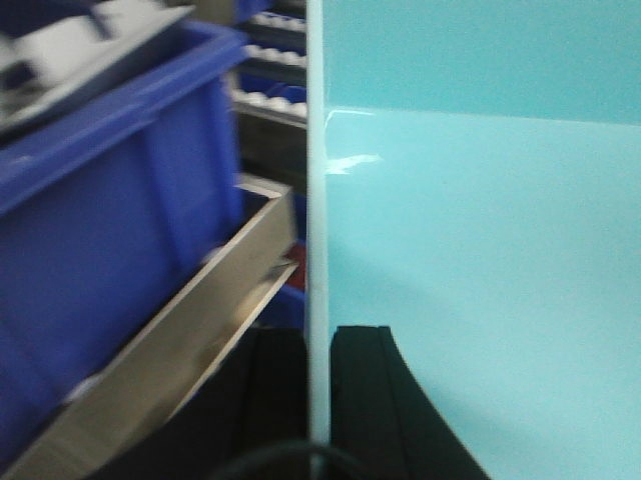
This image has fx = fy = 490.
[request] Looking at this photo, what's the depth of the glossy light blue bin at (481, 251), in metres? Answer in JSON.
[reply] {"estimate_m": 0.197}
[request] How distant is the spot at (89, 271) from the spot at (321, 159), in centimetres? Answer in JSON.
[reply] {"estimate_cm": 22.5}
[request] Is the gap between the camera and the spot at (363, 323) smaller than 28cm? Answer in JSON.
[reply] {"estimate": true}
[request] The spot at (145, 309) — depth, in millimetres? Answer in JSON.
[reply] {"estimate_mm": 358}
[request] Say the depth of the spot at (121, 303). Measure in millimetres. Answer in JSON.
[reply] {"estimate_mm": 339}
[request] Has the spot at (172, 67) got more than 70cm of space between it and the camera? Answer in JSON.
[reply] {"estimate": false}
